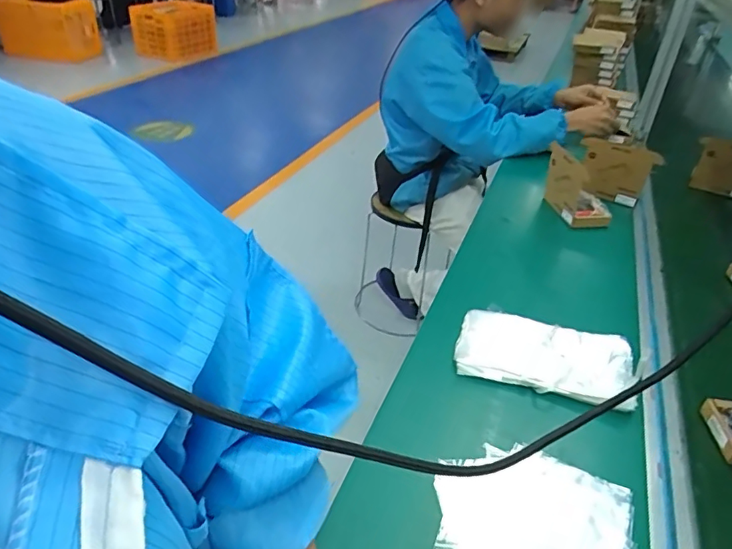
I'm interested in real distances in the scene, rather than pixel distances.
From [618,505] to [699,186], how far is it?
1.00 meters

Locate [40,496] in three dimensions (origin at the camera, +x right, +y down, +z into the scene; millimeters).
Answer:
(-90, 61, 146)

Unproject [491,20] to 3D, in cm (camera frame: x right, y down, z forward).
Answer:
(31.2, -63.4, 132.2)

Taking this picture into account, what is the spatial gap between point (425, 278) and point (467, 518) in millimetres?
1389

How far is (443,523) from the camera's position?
1.682 feet

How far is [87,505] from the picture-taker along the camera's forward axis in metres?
0.15

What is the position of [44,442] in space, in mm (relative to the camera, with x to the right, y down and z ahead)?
(-91, 48, 150)

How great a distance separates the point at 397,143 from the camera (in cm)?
156.7

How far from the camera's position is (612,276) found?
3.132 feet

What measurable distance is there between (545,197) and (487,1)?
0.53 meters

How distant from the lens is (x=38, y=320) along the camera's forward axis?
143 mm

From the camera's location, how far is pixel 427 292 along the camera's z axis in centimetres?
190.2

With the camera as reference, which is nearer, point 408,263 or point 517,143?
point 517,143

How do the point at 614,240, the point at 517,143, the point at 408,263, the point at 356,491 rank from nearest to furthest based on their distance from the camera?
the point at 356,491, the point at 614,240, the point at 517,143, the point at 408,263

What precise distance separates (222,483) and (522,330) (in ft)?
1.77

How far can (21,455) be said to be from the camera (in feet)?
0.48

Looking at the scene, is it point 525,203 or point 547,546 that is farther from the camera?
point 525,203

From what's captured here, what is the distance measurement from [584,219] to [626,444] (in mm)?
555

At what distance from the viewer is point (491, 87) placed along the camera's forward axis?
5.274 ft

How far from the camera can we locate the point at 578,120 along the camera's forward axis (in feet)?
4.71

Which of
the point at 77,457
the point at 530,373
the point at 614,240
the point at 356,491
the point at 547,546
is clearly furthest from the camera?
the point at 614,240

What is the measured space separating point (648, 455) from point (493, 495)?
0.19 meters

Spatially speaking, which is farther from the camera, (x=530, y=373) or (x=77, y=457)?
(x=530, y=373)
